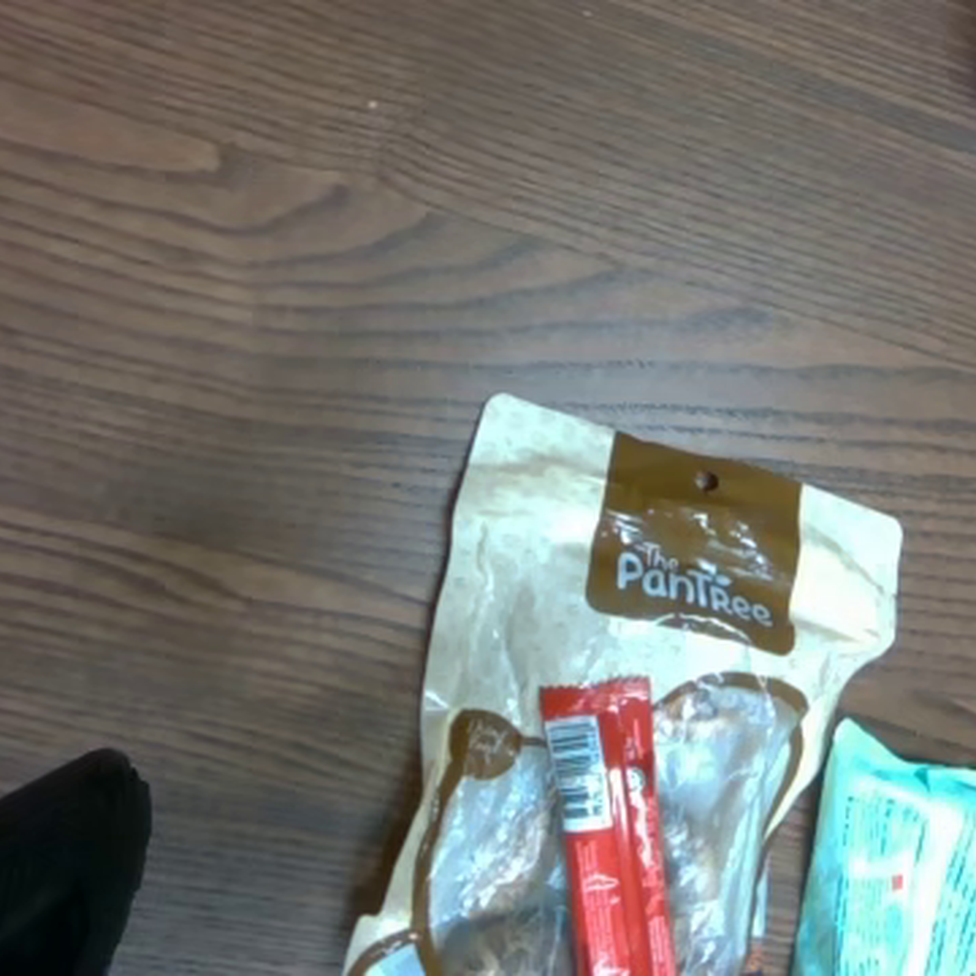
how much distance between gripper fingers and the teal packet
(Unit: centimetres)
about 23.7 cm

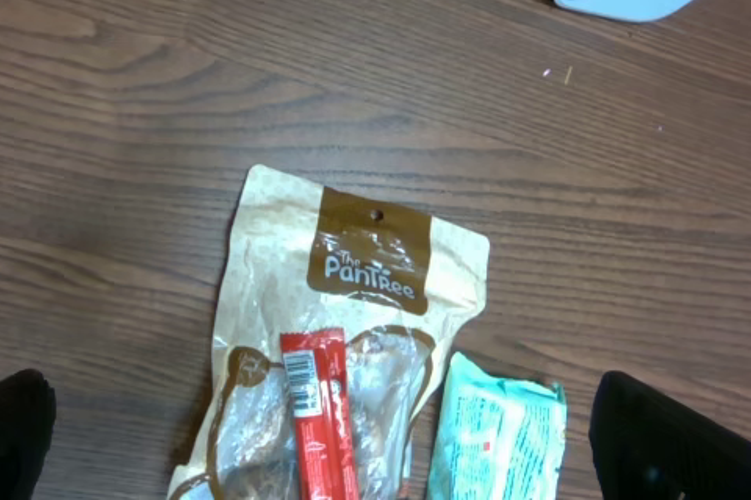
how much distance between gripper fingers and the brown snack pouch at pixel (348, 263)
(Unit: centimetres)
about 17.8 cm

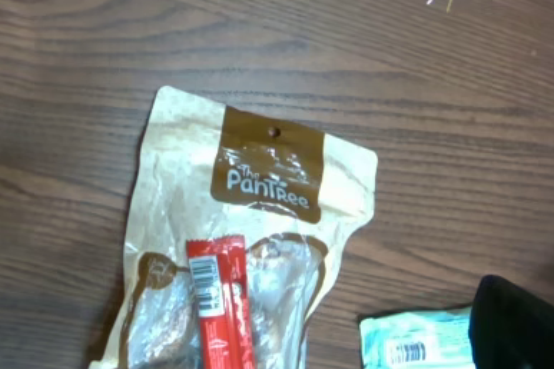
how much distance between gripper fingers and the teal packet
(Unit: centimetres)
about 27.7 cm

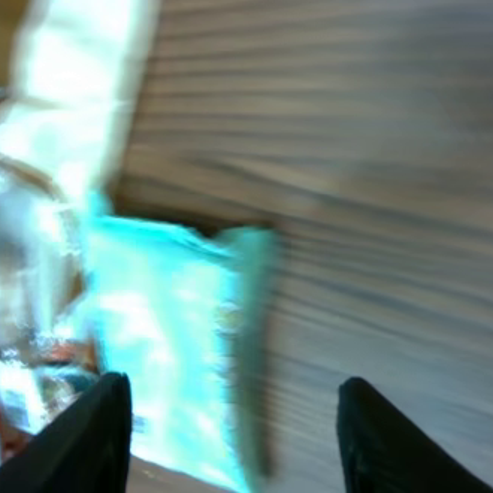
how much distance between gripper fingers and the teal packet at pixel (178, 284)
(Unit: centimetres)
about 6.9 cm

